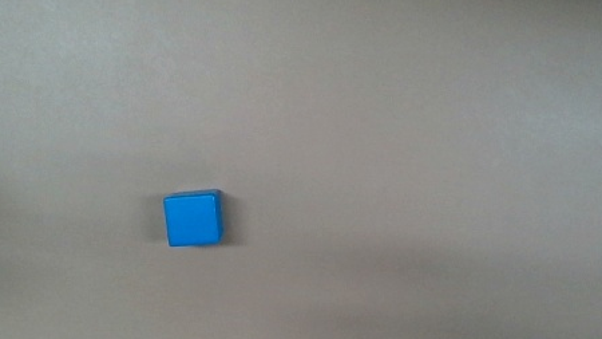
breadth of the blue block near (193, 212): 5.3 centimetres
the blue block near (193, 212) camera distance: 50.1 centimetres
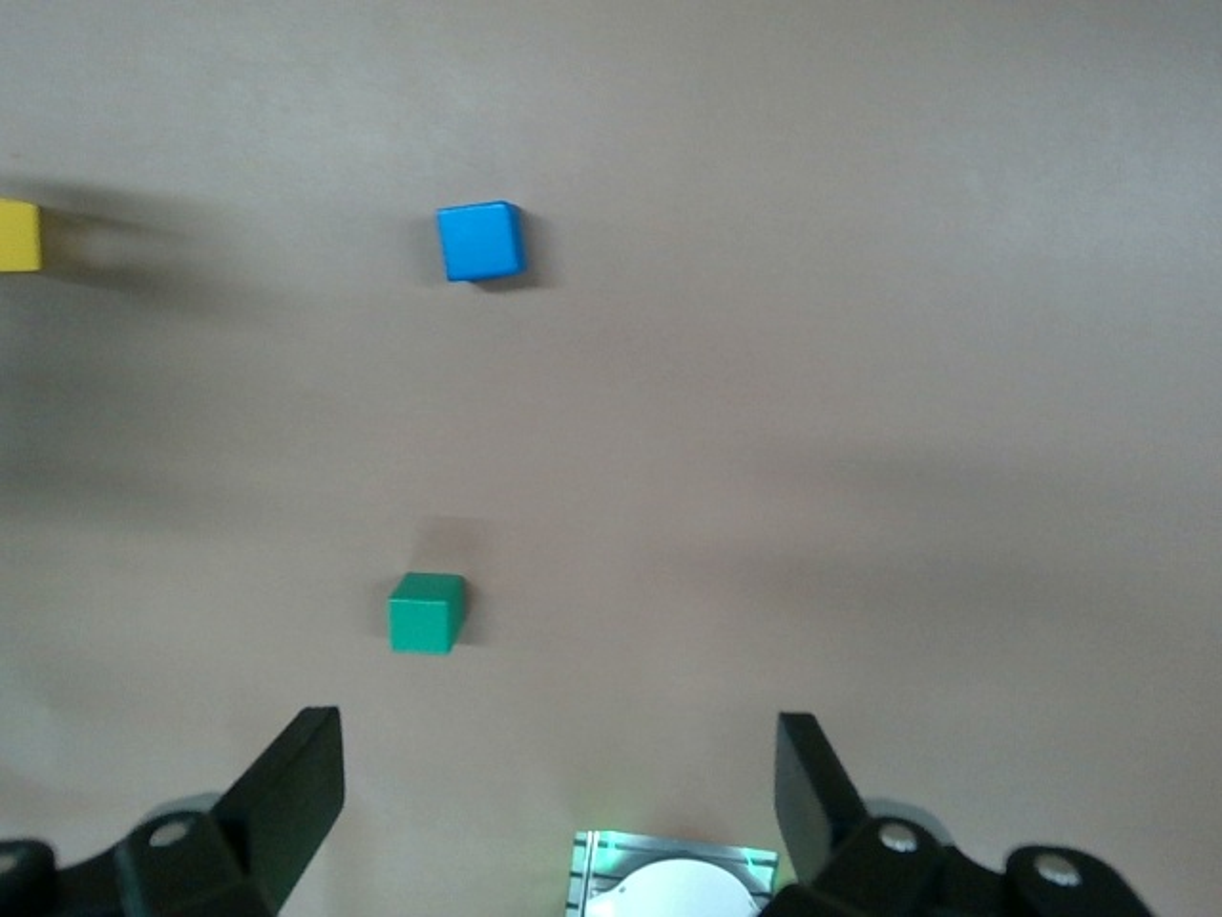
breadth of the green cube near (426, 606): 6.2 centimetres
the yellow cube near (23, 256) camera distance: 54.3 centimetres
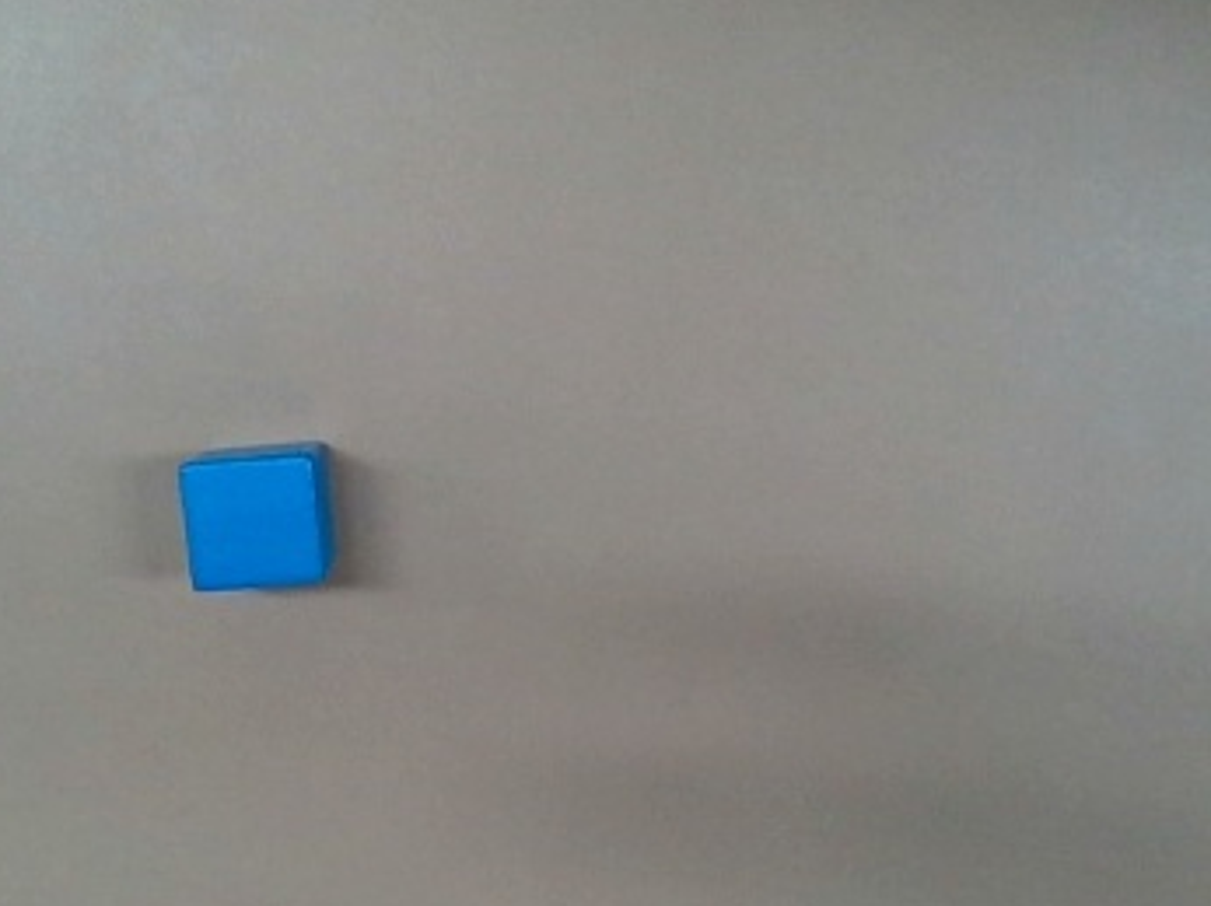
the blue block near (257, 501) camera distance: 50.1 centimetres
